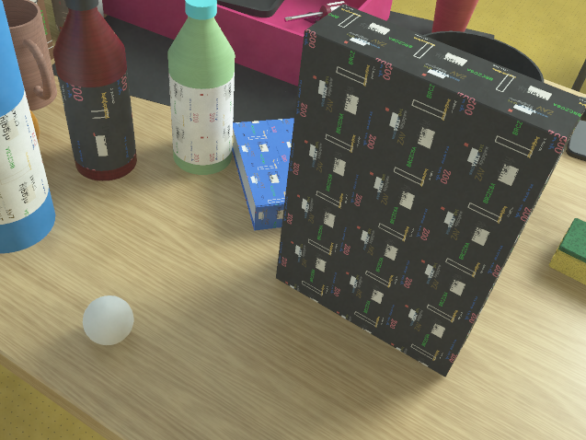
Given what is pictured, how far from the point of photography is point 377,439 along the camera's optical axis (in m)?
0.520

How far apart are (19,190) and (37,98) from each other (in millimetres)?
234

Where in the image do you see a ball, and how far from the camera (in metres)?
(108,320), 0.531 metres

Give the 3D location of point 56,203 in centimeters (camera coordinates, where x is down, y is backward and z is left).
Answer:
(-1.7, -67.2, 25.1)

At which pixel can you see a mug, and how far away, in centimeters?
(30, 52), 70.8 centimeters

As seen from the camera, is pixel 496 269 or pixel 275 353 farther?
pixel 275 353

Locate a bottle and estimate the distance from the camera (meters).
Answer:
(95, 93), 0.621 meters

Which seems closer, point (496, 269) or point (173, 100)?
point (496, 269)

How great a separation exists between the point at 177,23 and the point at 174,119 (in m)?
0.274

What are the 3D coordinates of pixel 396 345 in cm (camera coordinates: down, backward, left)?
(11.5, -58.1, -9.5)

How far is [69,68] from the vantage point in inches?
23.69

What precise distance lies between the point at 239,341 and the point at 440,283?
7.47 inches

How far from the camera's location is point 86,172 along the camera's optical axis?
697 millimetres

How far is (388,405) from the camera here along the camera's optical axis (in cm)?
54.3

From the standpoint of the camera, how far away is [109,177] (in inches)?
27.57

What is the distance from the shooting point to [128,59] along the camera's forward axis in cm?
87.3

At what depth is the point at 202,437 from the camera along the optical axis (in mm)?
508

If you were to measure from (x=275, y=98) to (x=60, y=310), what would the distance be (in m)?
0.407

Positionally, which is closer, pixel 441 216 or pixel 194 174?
pixel 441 216

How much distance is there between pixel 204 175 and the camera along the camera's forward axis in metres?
0.724
